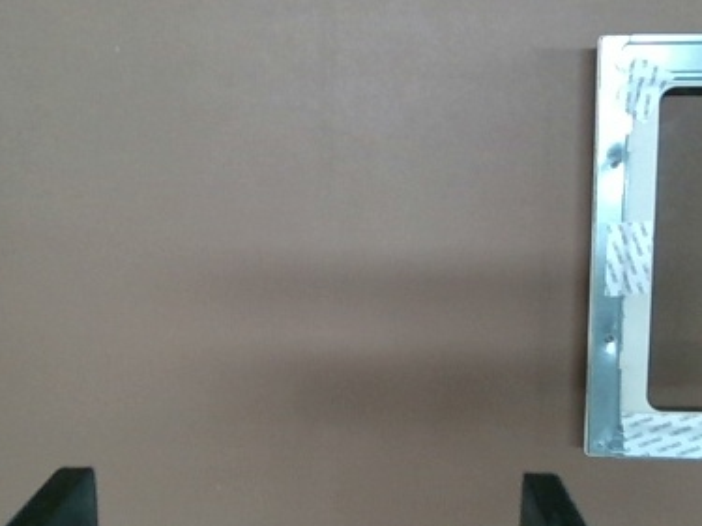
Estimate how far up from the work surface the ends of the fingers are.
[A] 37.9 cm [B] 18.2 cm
[A]
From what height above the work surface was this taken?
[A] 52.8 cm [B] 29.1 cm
[A]
